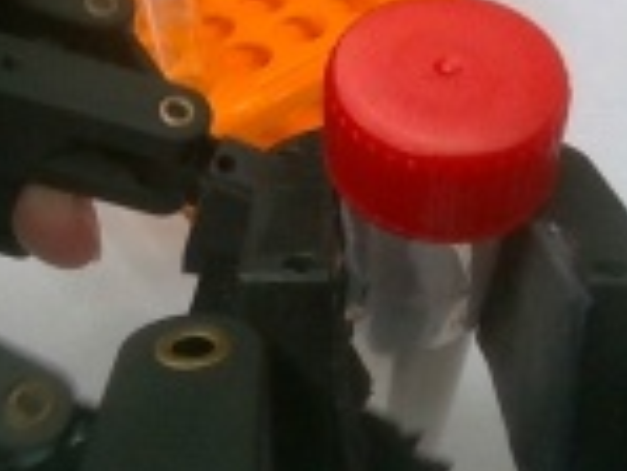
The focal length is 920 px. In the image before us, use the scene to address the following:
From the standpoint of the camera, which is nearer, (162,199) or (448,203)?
(448,203)

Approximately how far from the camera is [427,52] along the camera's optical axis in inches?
3.19

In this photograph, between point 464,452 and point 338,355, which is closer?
point 338,355

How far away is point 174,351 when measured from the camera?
7.1cm

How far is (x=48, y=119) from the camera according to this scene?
0.133m

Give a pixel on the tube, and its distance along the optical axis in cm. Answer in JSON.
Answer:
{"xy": [439, 178], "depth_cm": 7.6}

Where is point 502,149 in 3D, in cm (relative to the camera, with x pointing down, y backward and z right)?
(-0.7, -7.5, 1.6)

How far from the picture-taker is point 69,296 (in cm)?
29.9

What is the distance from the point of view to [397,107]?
0.077m

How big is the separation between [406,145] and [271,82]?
0.707 feet

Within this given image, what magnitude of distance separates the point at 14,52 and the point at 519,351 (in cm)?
8.7

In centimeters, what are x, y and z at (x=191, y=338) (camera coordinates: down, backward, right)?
(0.8, -7.2, -0.9)

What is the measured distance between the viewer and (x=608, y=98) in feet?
1.074

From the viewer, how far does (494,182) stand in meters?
0.077

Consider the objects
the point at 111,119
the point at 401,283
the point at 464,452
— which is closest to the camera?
the point at 401,283

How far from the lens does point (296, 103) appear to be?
29.0cm
